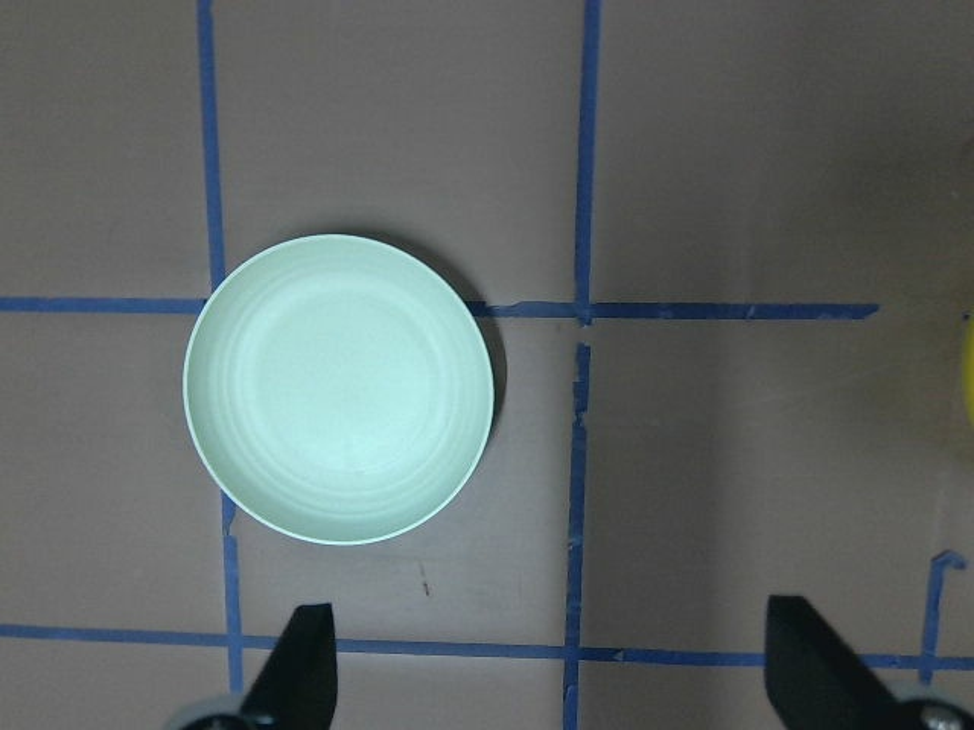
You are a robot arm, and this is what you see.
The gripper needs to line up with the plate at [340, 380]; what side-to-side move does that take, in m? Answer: left by 0.115 metres
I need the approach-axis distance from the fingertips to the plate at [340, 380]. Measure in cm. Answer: 31.1 centimetres
